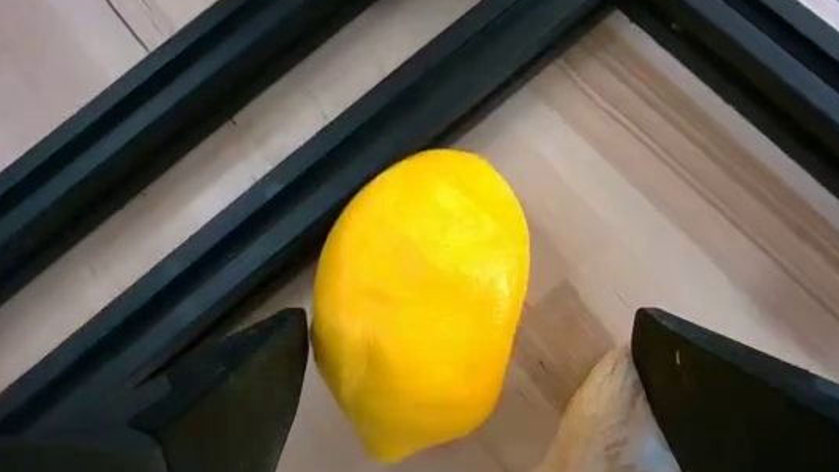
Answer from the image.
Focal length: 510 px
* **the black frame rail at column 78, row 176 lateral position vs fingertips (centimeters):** left: 11
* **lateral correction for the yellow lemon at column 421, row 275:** left
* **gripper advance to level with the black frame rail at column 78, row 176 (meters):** 0.04
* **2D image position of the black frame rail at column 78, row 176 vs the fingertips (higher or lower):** higher
